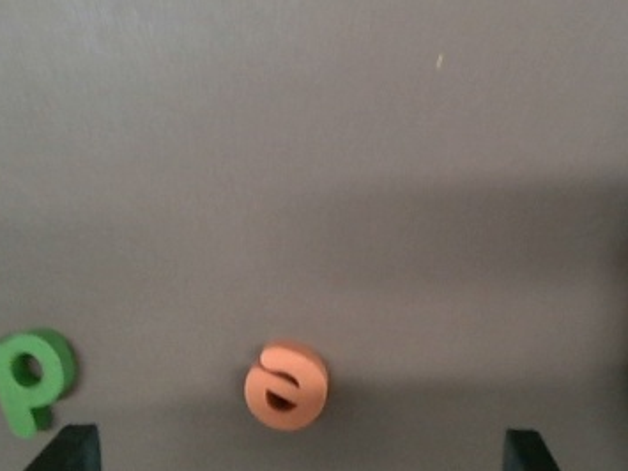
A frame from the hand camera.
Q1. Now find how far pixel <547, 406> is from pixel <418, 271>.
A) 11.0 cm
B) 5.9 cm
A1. B

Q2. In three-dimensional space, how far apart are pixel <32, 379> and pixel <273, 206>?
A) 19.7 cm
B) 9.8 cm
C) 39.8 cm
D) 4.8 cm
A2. B

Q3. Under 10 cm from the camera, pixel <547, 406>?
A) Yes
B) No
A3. B

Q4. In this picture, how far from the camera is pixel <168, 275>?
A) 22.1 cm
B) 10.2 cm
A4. A

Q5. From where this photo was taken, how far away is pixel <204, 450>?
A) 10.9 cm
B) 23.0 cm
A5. B

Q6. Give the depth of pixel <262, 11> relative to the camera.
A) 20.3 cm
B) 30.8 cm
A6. A

